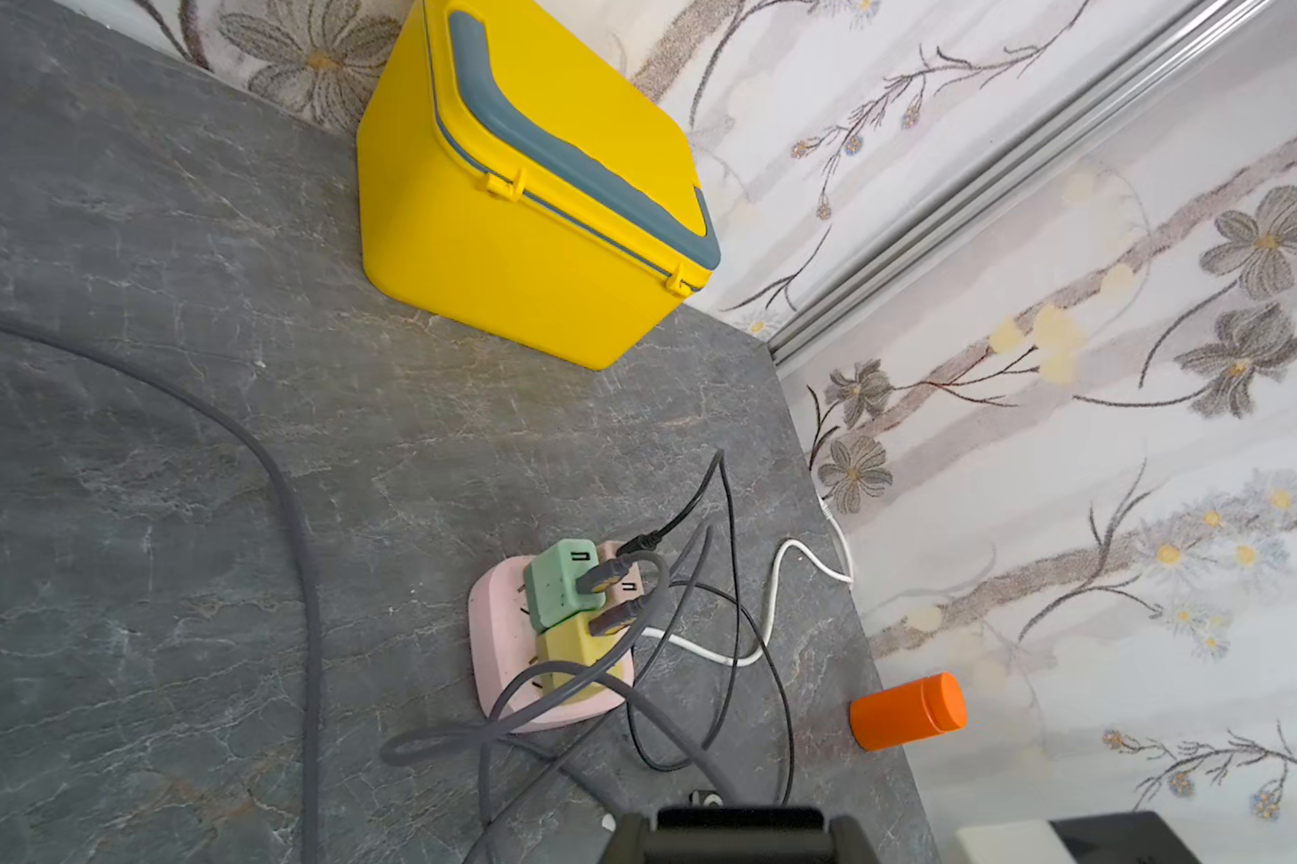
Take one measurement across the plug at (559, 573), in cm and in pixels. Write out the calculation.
Physical size: about 4.1 cm
Opposite edges: (549, 549), (576, 614)
Size in the image = sqrt((576 - 549)^2 + (614 - 549)^2) = 70 px
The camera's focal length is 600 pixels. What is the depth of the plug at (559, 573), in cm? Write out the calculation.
Depth = focal length * physical size / size in the image = 600 * 4.1 / 70 = 35.1 cm
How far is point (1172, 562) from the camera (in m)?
0.631
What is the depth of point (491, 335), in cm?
47.0
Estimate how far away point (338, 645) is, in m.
0.307
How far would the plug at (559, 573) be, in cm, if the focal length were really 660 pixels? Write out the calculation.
Depth = focal length * physical size / size in the image = 660 * 4.1 / 70 = 38.7 cm
